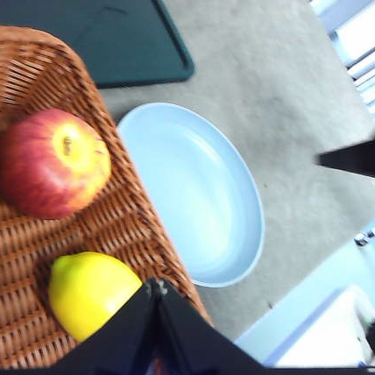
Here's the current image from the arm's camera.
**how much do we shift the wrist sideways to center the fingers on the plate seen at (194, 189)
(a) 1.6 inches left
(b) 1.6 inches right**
(b)

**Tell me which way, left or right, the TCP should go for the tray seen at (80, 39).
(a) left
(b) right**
(a)

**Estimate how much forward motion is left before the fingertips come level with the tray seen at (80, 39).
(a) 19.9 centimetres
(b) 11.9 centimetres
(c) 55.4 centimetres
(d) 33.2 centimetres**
(d)

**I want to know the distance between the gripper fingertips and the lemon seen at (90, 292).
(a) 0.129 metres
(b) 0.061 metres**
(a)

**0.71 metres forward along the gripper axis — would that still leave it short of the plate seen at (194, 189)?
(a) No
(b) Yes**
(a)

